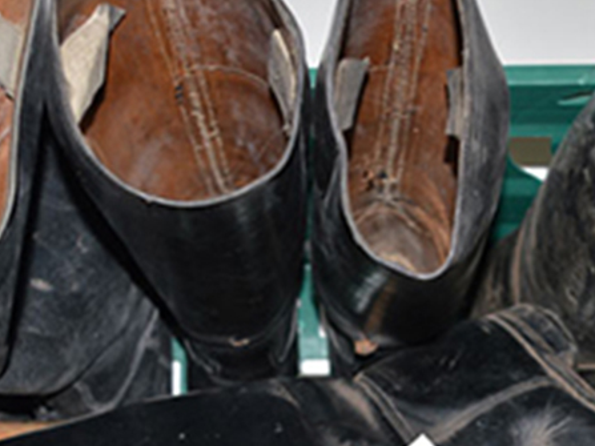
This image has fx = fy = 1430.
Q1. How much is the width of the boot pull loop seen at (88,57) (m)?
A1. 0.021m or so.

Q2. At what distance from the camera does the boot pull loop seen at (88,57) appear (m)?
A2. About 0.642m from the camera.

